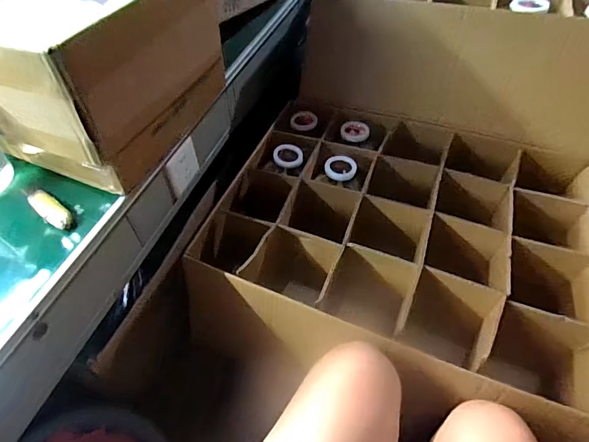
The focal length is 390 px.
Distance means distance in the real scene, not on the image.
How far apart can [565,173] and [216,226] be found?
0.622 metres

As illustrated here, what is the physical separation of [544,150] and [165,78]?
67.3 centimetres

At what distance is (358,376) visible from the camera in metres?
0.455

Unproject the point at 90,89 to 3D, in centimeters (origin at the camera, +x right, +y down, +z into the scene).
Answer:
(-21.1, -13.7, 36.8)

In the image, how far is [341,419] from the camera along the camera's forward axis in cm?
43.2

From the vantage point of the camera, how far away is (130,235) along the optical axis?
0.550 metres

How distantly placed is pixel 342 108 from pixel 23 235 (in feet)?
2.052

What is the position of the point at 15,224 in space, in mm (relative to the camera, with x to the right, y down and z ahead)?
(-419, 6, 531)

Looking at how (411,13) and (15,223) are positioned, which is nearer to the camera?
(15,223)

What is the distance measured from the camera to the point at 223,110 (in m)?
0.741

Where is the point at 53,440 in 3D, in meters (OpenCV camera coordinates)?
(-0.409, 0.370, 0.633)

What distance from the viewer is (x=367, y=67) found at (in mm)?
780

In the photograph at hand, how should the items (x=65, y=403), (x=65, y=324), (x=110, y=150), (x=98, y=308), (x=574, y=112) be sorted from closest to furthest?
1. (x=110, y=150)
2. (x=65, y=324)
3. (x=98, y=308)
4. (x=65, y=403)
5. (x=574, y=112)

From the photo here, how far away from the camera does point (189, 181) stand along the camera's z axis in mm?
663

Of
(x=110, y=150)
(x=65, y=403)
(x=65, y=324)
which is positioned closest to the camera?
(x=110, y=150)

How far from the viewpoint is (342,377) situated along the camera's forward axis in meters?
0.453

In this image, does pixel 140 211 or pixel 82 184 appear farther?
pixel 140 211

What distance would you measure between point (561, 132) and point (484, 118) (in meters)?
0.118

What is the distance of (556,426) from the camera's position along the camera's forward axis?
494 mm

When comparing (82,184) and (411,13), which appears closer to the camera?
(82,184)

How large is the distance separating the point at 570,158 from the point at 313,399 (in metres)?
0.622

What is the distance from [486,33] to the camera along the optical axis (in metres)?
0.712

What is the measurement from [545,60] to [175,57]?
625mm
